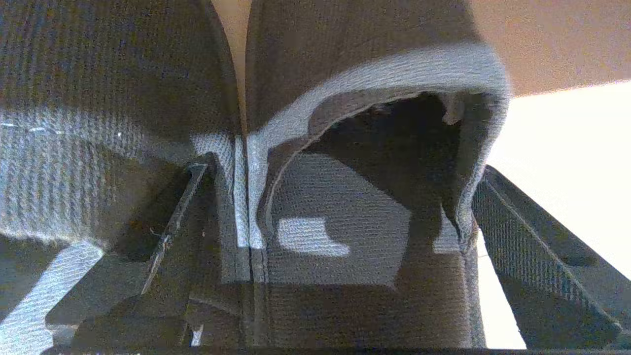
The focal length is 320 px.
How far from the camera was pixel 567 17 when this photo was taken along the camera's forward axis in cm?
16.7

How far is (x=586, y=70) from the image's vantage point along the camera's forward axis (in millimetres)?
167

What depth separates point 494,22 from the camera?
0.534ft

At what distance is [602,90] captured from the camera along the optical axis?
0.168m

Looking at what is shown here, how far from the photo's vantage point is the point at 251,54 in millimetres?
143

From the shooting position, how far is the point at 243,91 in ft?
0.459

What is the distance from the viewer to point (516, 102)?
6.50 inches

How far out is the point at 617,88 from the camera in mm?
168

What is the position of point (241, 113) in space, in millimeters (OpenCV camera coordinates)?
(-34, -29, 140)

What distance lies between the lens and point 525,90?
0.542 feet
